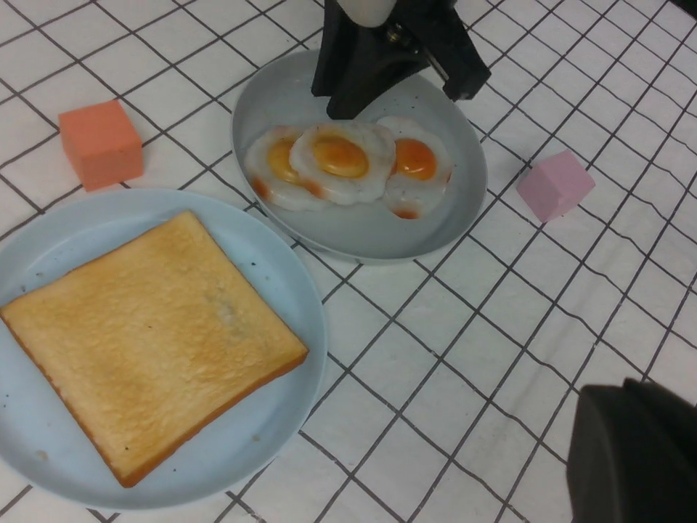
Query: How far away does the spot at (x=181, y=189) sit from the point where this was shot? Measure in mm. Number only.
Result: 409
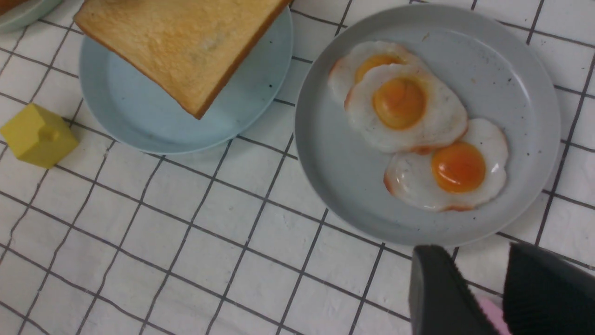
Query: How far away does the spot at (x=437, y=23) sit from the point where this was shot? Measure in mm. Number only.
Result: 335
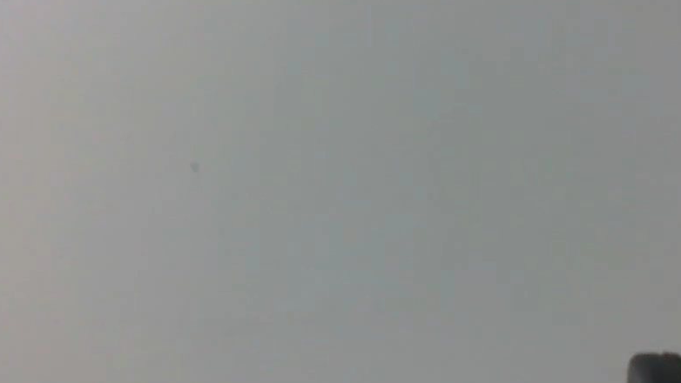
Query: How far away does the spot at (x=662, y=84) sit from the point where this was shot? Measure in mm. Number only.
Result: 486
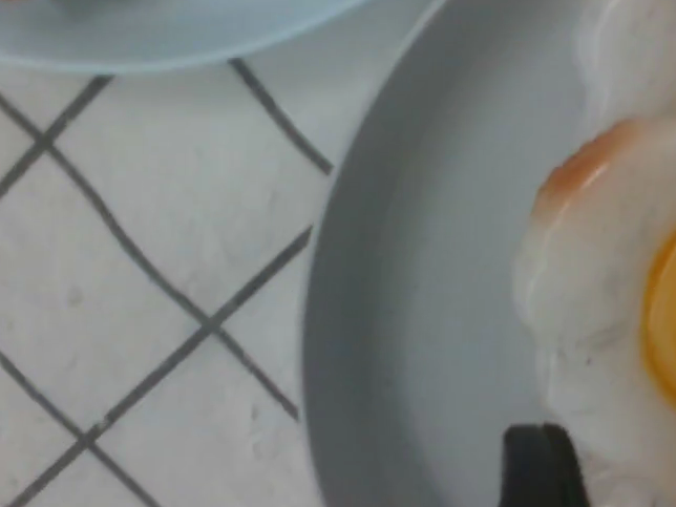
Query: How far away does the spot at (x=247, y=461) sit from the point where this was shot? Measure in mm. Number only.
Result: 199
